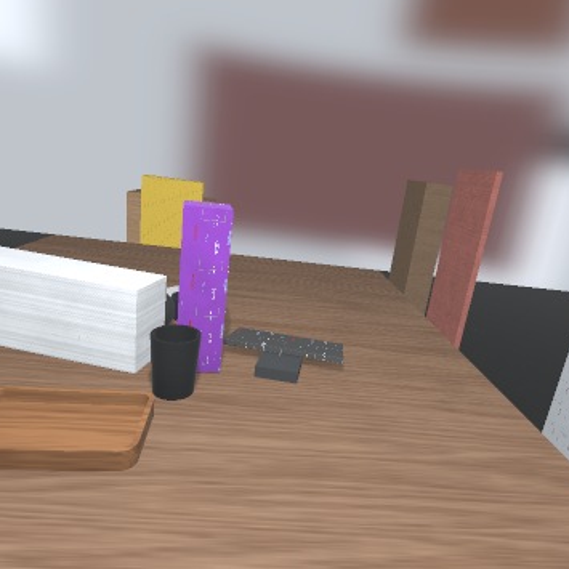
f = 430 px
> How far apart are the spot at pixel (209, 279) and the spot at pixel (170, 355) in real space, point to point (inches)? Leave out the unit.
3.6
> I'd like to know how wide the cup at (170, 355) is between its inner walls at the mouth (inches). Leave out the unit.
1.7
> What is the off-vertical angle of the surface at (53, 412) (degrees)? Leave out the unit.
90
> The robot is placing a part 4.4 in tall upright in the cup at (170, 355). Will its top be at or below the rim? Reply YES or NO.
NO
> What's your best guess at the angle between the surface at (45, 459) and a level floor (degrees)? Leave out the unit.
89
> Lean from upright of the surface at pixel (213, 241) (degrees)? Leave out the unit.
0
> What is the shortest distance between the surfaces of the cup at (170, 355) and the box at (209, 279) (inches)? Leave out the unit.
0.5
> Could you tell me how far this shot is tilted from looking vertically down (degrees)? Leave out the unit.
74
